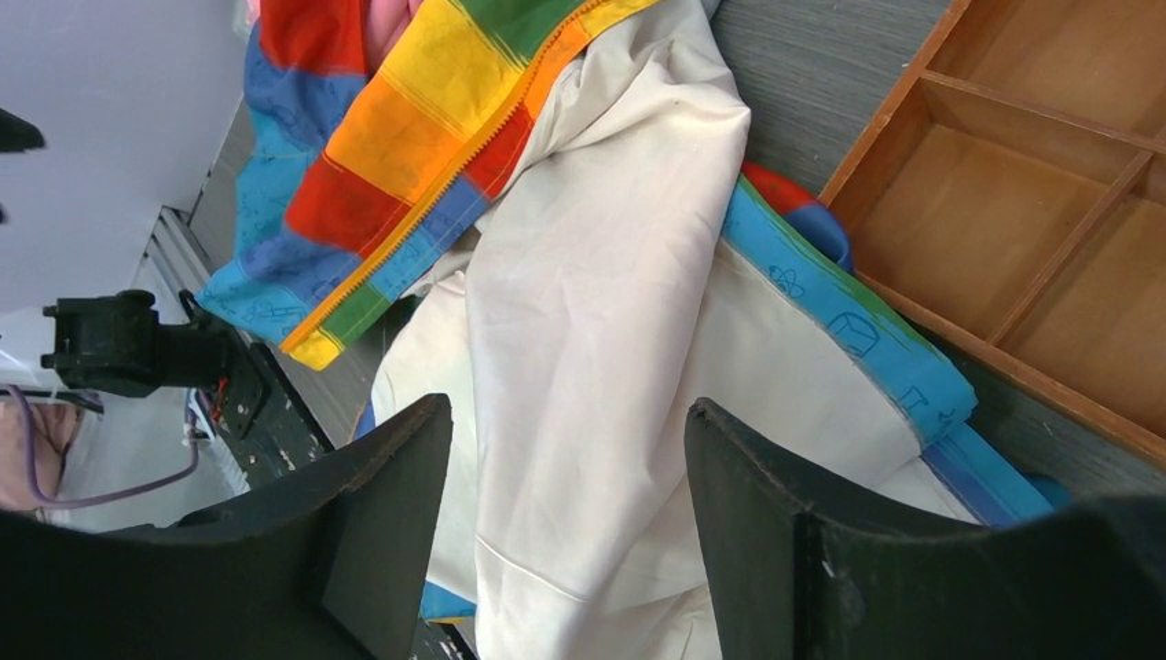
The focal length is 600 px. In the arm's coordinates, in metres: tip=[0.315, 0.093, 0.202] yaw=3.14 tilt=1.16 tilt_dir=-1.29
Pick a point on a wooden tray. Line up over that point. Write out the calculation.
Wooden tray: pixel (993, 193)
Spot straight below the gripper: (767, 434)
Error right in the picture ≈ 0.110 m
Error up in the picture ≈ 0.102 m
Picture right, in the arm's axes = (cos(yaw), sin(yaw)) = (cos(3.14), sin(3.14)) = (-1.000, 0.002)
Picture up, in the arm's axes = (-sin(yaw), cos(yaw)) = (-0.002, -1.000)
Move = error right × picture right + error up × picture up = 0.110 × (-1.000, 0.002) + 0.102 × (-0.002, -1.000) = (-0.110, -0.102) m
New position = tip + move = (0.315, 0.093) + (-0.110, -0.102) = (0.205, -0.009) m
Length of the move = √((-0.110)² + (-0.102)²) = 0.150 m
Lined up already (within 0.02 m)? 0.150 ≥ 0.02, so no
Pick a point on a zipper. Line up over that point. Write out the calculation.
Zipper: pixel (508, 110)
Spot straight below the gripper: (767, 434)
Error right in the picture ≈ -0.122 m
Error up in the picture ≈ 0.193 m
Picture right, in the arm's axes = (cos(yaw), sin(yaw)) = (cos(3.14), sin(3.14)) = (-1.000, 0.002)
Picture up, in the arm's axes = (-sin(yaw), cos(yaw)) = (-0.002, -1.000)
Move = error right × picture right + error up × picture up = -0.122 × (-1.000, 0.002) + 0.193 × (-0.002, -1.000) = (0.122, -0.193) m
New position = tip + move = (0.315, 0.093) + (0.122, -0.193) = (0.437, -0.100) m
Length of the move = √(0.122² + (-0.193)²) = 0.228 m
Lined up already (within 0.02 m)? 0.228 ≥ 0.02, so no
